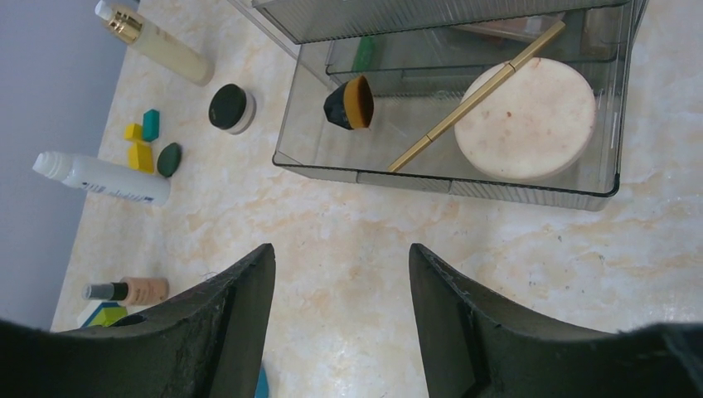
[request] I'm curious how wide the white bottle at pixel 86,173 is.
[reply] 4.1 cm
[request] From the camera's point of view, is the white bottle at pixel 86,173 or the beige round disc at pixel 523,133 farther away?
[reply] the white bottle
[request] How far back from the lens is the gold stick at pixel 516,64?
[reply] 24.5 cm
